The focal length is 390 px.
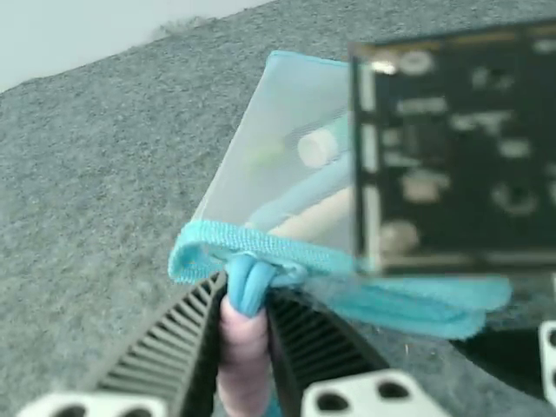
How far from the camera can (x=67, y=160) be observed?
0.283 meters

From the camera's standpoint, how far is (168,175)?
258 mm

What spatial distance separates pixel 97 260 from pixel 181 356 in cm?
16.3

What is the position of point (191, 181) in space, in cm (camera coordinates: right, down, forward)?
(-5.4, -1.8, 25.1)

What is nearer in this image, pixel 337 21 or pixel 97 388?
pixel 97 388

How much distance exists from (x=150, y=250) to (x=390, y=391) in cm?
17.6

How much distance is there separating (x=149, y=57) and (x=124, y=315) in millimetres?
241

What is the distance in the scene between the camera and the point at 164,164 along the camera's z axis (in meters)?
0.264

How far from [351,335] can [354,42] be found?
0.280m

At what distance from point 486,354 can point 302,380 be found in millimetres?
115

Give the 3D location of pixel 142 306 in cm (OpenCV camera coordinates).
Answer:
(-7.0, 5.1, 20.5)

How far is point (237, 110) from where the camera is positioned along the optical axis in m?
0.286

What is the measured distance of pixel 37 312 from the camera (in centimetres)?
21.3

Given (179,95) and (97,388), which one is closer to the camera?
(97,388)

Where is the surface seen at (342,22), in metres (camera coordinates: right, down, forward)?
(0.057, -0.158, 0.335)

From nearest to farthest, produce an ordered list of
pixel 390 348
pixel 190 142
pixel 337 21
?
pixel 390 348, pixel 190 142, pixel 337 21

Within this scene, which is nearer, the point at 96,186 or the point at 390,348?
the point at 390,348

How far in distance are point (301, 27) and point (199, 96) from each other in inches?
4.48

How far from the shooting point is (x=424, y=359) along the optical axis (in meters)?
0.168

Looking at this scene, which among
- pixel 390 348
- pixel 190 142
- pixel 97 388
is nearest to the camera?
pixel 97 388

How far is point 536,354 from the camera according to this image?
0.511ft

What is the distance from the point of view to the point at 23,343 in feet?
0.669

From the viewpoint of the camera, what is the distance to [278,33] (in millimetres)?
342
